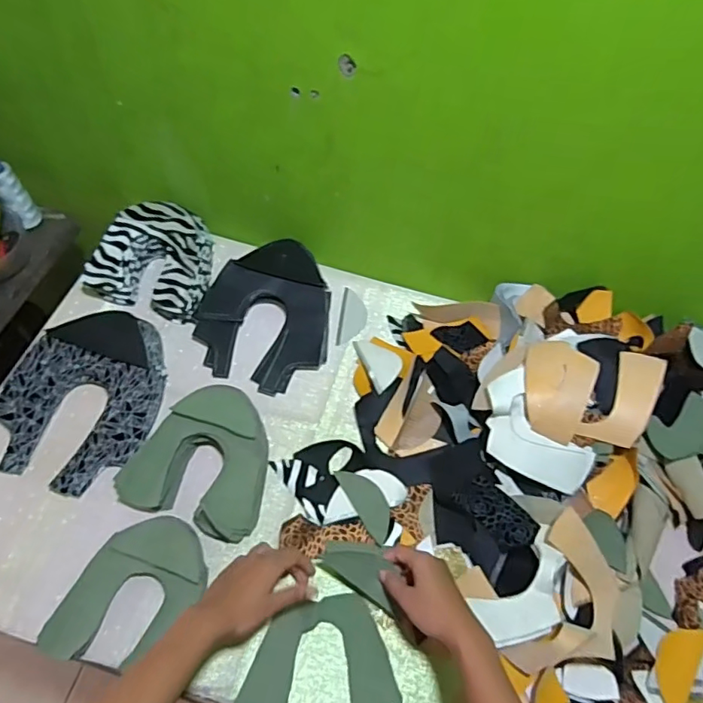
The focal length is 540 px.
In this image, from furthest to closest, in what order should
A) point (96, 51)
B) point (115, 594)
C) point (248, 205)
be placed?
1. point (248, 205)
2. point (96, 51)
3. point (115, 594)

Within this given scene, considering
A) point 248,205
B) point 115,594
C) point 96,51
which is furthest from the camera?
point 248,205

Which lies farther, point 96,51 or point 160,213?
point 160,213

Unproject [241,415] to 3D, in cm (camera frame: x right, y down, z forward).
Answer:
(-13.7, 8.0, 67.8)

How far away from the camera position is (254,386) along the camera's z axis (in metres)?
0.751

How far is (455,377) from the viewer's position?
757 millimetres

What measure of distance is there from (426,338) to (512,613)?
1.223ft

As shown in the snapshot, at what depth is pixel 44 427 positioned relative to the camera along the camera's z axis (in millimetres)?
693

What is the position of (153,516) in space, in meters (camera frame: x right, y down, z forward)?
(-0.241, 0.201, 0.657)

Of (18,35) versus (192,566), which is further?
(18,35)

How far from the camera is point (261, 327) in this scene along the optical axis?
0.800 metres

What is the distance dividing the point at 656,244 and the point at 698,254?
47 millimetres

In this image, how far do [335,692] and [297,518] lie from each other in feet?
0.609

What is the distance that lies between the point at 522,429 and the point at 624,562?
19.2 cm

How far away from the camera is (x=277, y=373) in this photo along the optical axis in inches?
29.83

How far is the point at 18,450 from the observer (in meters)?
0.674

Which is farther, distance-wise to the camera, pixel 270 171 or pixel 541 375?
pixel 270 171

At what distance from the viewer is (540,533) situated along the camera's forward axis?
0.627 meters

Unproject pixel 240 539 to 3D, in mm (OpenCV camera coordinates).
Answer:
(-132, 223, 640)

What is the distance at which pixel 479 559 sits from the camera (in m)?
0.628

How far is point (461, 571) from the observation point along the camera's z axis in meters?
0.626

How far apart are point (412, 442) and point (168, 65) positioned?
0.568 metres

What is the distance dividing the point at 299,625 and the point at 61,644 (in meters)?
0.249
